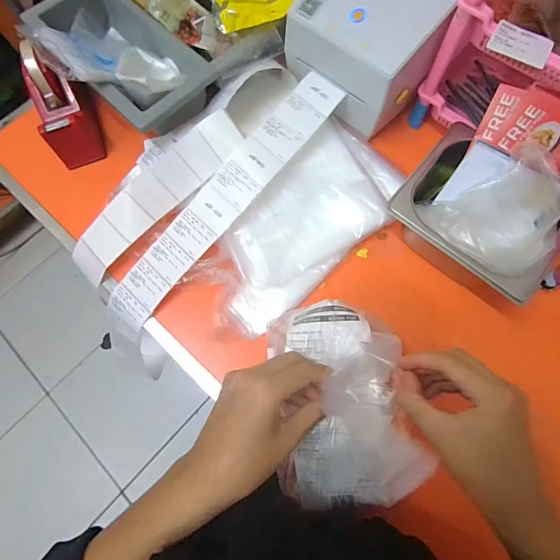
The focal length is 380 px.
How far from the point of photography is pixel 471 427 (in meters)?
0.28

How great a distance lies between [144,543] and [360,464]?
0.17 metres

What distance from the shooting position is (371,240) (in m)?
0.52

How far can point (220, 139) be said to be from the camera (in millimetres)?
483

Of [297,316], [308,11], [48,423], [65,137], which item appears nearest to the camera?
[297,316]

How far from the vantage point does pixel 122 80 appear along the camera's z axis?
0.45 m

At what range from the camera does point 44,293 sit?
4.360 ft

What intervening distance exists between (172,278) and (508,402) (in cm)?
36.9

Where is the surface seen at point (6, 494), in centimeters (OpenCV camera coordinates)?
(-85.1, 65.5, 127.3)

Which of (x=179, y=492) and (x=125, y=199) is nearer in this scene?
(x=179, y=492)

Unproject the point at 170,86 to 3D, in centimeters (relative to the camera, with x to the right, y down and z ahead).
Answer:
(-14.5, -25.6, 47.1)

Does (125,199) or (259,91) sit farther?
(259,91)

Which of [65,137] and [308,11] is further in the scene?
[65,137]

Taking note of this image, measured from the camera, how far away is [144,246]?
19.81 inches

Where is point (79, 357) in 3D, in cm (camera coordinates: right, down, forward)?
(-66.8, 24.8, 130.9)

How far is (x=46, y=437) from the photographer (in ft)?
4.29

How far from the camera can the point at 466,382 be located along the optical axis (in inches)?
11.37

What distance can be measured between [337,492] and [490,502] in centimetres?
12.4

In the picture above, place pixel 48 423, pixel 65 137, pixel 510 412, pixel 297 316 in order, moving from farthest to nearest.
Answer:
pixel 48 423
pixel 65 137
pixel 297 316
pixel 510 412

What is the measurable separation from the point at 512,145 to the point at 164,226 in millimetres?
438

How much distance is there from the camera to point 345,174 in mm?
497

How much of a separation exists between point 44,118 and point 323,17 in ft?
1.30

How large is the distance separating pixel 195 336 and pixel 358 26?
0.42 m
